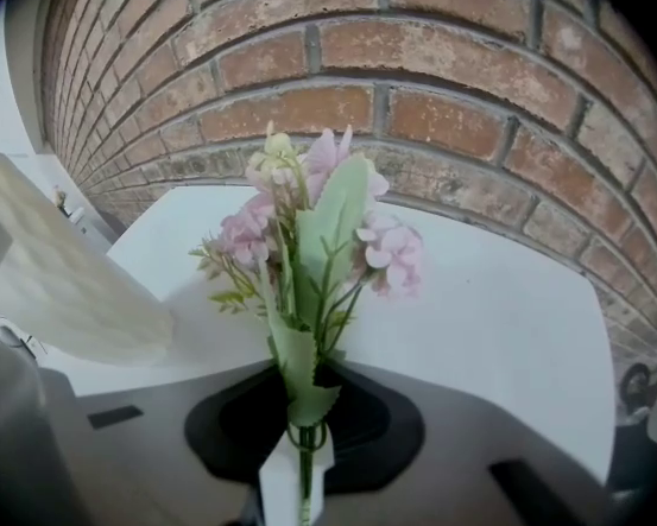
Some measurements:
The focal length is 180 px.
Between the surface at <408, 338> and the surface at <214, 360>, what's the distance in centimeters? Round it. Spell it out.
Fourteen centimetres
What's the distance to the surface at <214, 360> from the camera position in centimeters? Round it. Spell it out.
Eleven centimetres
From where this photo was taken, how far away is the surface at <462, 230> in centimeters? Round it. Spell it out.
Eighteen centimetres
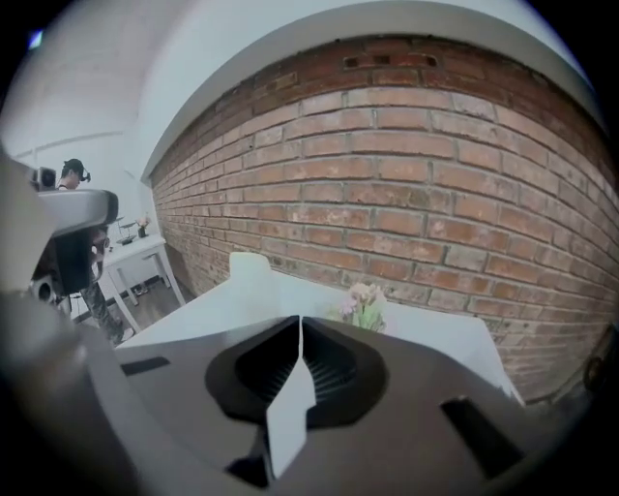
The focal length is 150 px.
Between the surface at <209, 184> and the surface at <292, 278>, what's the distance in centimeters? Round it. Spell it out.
Fifty-seven centimetres
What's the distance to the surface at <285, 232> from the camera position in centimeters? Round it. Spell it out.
Forty-five centimetres
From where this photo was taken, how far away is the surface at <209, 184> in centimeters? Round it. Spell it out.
Fifty-eight centimetres
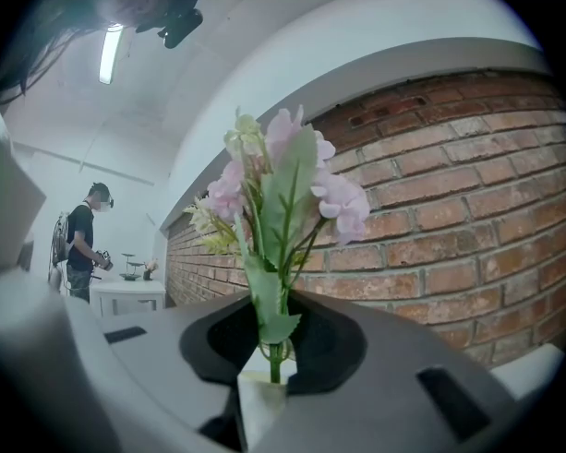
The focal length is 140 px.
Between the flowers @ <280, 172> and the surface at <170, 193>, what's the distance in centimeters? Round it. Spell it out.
One hundred sixty-two centimetres
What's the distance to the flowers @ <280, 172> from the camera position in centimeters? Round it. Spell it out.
Eight centimetres
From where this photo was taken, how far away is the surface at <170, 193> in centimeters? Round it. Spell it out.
One hundred eighteen centimetres
